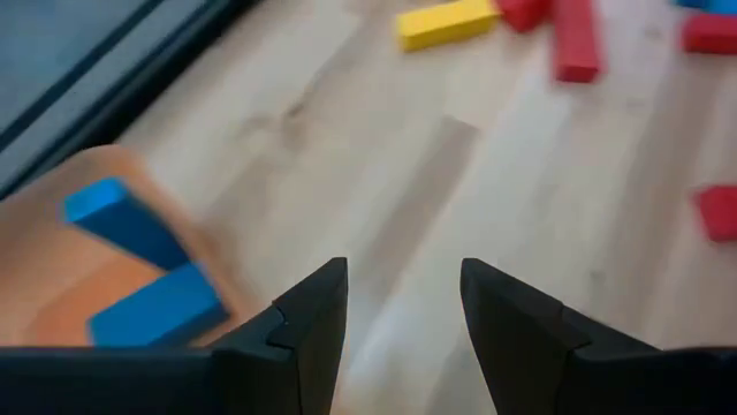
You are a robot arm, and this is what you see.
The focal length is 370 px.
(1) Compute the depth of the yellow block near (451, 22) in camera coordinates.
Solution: 280 mm
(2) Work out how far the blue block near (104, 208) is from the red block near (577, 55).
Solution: 301 mm
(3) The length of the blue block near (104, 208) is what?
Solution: 53 mm
